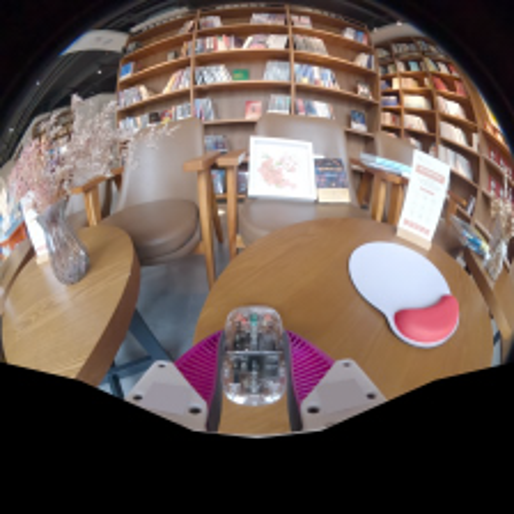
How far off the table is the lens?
~20.0 centimetres
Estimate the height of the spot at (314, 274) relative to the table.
~0.0 centimetres
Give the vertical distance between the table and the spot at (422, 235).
~2.6 centimetres
